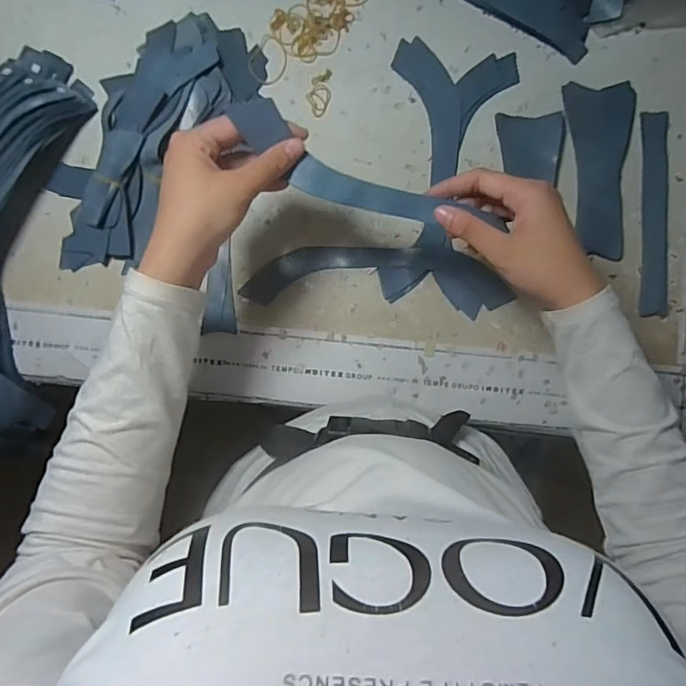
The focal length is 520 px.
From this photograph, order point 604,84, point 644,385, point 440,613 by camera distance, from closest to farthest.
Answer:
point 440,613 → point 644,385 → point 604,84

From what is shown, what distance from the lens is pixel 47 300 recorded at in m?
0.490

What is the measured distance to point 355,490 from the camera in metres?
0.301

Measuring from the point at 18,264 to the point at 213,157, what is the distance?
0.894 feet

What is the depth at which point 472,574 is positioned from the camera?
7.91 inches

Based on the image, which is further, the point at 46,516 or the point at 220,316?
the point at 220,316

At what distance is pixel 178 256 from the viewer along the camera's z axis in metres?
0.318

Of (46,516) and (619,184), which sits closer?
(46,516)

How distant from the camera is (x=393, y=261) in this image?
0.484 metres

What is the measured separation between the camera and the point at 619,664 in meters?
0.177

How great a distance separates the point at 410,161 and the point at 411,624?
1.341 feet

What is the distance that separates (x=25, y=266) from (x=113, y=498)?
0.276 meters

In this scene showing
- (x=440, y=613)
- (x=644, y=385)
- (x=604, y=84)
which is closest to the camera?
(x=440, y=613)

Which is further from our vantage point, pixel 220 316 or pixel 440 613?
pixel 220 316

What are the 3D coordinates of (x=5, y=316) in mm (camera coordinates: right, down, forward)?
(-308, -26, 493)

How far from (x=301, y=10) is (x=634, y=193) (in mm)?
362

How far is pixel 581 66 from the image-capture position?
1.585 feet

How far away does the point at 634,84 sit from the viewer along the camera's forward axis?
0.480m

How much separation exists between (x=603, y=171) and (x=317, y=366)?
1.072 feet

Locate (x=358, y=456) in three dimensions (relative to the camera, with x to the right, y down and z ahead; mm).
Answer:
(10, 69, 325)

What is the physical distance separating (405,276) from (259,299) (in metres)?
0.138

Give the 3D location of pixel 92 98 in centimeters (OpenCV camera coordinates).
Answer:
(-23.4, -23.1, 49.0)

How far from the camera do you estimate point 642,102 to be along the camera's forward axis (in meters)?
0.480
